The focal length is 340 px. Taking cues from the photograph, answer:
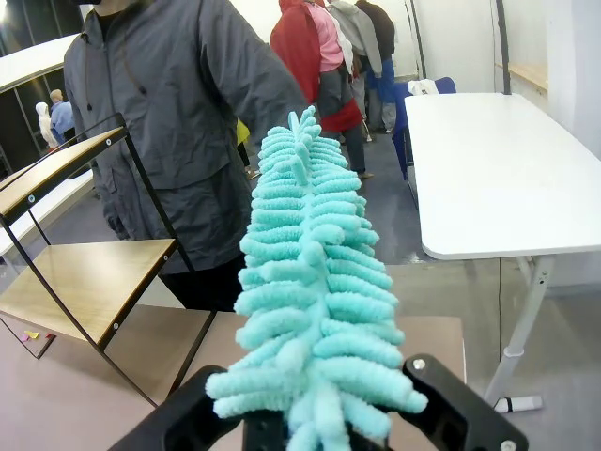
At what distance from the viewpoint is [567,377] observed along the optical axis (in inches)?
36.75

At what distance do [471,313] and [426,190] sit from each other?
0.912m

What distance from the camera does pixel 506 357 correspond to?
754 millimetres

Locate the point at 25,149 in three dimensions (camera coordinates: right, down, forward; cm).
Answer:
(-514.5, -157.0, 465.8)

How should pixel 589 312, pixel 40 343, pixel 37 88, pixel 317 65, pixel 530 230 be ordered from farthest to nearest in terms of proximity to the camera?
pixel 37 88 → pixel 317 65 → pixel 589 312 → pixel 40 343 → pixel 530 230

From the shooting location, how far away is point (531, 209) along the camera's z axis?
1.917 ft

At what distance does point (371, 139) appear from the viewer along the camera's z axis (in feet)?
10.576

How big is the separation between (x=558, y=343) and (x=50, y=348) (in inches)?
67.38

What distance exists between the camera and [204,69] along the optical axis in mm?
541

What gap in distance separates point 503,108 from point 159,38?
4.018 feet

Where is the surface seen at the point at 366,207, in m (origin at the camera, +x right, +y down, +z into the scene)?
(0.438, -0.180, 2.235)

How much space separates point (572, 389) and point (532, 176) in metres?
0.893

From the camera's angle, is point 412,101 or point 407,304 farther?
point 407,304

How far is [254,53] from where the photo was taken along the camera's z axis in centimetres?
50.5

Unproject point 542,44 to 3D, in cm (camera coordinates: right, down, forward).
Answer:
(214.9, -168.8, 210.9)

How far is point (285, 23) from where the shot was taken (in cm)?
187.0

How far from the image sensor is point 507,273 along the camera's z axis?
148.6 centimetres

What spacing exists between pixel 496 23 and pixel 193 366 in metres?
3.633

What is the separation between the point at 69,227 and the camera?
3.469 metres

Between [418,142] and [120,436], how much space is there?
3.382 ft

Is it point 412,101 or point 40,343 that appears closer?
point 40,343

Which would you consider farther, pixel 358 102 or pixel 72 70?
pixel 358 102

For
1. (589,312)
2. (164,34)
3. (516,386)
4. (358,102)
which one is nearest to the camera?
(164,34)
